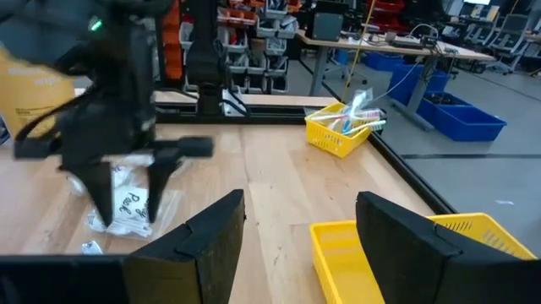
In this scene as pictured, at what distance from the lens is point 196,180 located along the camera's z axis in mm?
457

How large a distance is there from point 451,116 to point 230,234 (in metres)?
3.16

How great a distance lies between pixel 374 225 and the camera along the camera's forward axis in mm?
88

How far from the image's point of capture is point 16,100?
16.53 inches

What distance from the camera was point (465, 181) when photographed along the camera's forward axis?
6.839ft

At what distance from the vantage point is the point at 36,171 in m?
0.43

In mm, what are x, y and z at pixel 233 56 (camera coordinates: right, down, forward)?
(-298, -758, 2133)

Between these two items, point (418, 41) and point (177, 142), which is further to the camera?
point (418, 41)

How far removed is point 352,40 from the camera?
2.21 meters

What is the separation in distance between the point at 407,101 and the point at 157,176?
3.36m

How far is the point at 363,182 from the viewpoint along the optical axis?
1.656 ft

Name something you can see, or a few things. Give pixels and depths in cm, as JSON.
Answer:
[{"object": "toothbrush bin", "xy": [342, 136], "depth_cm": 53.4}, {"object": "packet", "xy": [127, 203], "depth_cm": 36.6}]

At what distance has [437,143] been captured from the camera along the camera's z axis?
8.435 ft

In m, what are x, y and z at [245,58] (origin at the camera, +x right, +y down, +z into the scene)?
(-0.208, -0.747, 2.161)

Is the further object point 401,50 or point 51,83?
point 401,50

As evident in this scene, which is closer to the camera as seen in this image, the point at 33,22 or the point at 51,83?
the point at 33,22

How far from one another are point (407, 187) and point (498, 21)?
6328 millimetres

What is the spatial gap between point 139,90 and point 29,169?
1.062ft
